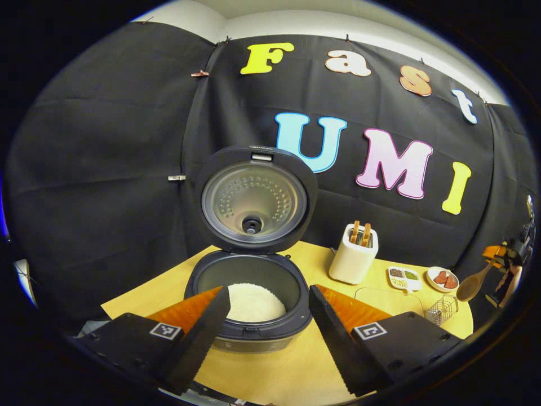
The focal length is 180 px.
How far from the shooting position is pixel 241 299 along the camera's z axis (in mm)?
335

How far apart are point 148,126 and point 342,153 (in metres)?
0.905

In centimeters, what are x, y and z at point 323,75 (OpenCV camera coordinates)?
(26.1, -71.4, 64.6)

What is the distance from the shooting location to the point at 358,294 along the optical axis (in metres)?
0.455

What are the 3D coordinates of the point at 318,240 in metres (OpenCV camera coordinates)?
(0.232, 0.205, 0.830)

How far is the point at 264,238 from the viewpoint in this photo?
384 millimetres

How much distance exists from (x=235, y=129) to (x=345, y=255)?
0.805 metres

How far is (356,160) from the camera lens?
0.710m

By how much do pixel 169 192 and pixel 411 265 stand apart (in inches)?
51.18

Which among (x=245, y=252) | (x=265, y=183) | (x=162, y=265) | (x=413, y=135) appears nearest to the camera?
(x=265, y=183)

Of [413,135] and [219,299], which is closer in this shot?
[219,299]

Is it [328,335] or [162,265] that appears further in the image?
[162,265]

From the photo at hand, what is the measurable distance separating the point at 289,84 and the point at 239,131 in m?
0.384

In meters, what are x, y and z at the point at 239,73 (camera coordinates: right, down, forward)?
(-0.181, -0.849, 0.770)

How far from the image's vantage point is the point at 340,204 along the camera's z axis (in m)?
0.772

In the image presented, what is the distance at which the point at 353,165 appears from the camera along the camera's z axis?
2.361 ft

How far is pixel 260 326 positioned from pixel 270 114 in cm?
90.7

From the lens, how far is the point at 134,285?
65.7cm

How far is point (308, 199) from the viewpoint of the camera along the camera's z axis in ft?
1.101

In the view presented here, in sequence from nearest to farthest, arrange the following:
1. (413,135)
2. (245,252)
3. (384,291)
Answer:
(245,252)
(384,291)
(413,135)

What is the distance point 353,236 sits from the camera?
20.31 inches

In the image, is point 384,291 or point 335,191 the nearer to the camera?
point 384,291

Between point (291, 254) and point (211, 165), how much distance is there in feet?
1.708
